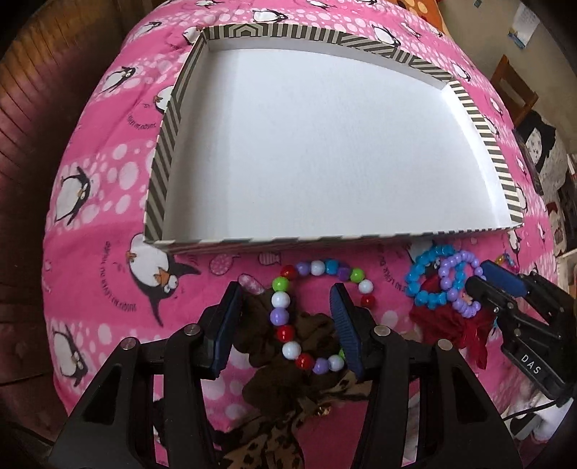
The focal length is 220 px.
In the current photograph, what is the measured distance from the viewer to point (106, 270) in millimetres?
114

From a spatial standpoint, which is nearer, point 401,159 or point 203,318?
point 203,318

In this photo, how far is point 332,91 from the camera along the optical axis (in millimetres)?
171

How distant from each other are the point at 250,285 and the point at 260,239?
0.043m

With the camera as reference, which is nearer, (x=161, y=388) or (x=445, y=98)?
(x=161, y=388)

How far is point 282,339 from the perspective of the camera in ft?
0.323

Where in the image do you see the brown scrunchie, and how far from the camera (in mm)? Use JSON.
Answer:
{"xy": [310, 336], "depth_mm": 100}

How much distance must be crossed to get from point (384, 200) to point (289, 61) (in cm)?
16.7

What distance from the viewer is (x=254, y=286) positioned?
12.7 cm

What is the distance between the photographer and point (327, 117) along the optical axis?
0.530 feet

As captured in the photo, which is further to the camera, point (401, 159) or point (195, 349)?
point (401, 159)

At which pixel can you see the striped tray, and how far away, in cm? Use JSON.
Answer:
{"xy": [159, 188], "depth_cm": 10.4}

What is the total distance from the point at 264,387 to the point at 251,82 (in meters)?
0.225

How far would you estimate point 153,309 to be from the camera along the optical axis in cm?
11.4

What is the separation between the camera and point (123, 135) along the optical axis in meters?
0.133

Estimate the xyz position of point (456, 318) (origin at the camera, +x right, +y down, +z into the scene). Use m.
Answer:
(0.127, 0.061, 0.121)

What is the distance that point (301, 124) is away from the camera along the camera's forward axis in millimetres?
156

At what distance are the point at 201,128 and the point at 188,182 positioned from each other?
0.047m

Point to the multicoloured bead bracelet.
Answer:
[284,315]

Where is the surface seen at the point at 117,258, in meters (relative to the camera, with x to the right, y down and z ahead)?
(-0.112, 0.015, 0.117)
